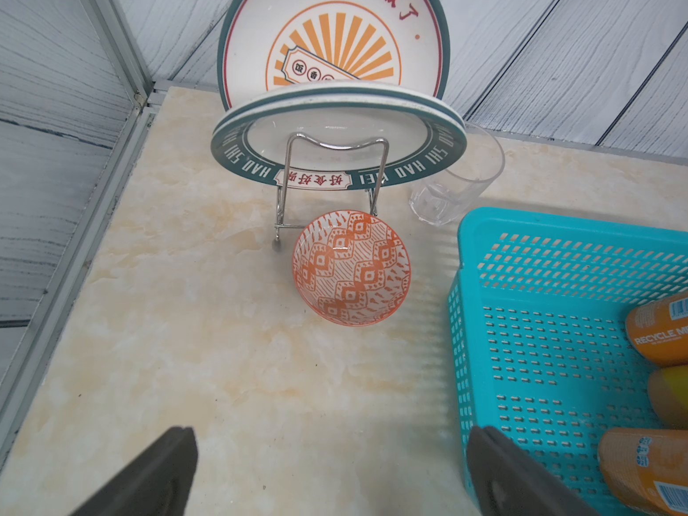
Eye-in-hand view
The gripper's remaining advance to be level with the orange patterned bowl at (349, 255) is 0.239 m.
Measured sideways from the fingers, the position of the orange can at (658, 322) is 0.346 m to the right.
The distance from the camera to the orange can at (658, 322) is 0.305 m.
Depth-wise, along the approach, the basket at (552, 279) lies in front of the fingers by 0.214 m.
For alignment with the basket, the direction of travel is right.
Compared with the fingertips, the orange patterned bowl sits off to the side by 0.030 m to the right.
